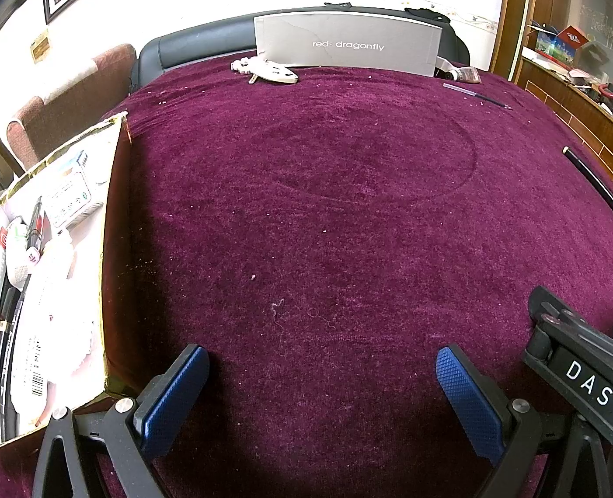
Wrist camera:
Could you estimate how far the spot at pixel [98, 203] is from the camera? Around 0.181 metres.
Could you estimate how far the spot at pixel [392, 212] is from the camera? Around 0.159 metres.
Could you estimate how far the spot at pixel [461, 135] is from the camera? Around 0.228 metres.
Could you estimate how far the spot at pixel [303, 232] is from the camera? Around 0.152 metres.
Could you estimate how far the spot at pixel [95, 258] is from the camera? Around 0.147 metres.
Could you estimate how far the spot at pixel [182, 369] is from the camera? Around 0.086 metres.
